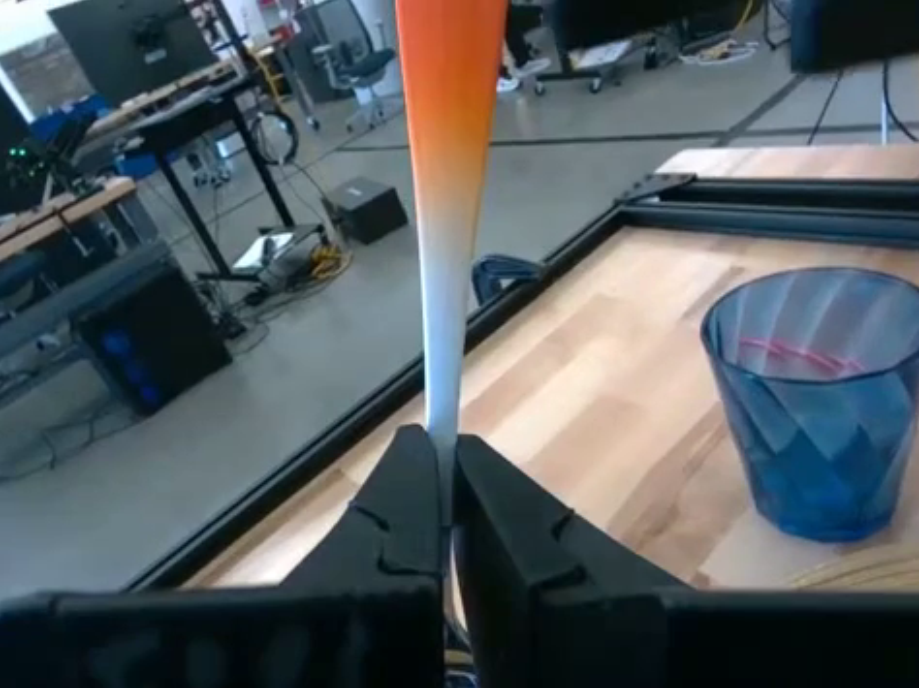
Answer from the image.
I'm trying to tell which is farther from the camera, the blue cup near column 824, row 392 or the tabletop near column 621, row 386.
Looks like the tabletop.
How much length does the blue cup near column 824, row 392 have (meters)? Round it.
I'd say 0.13m.
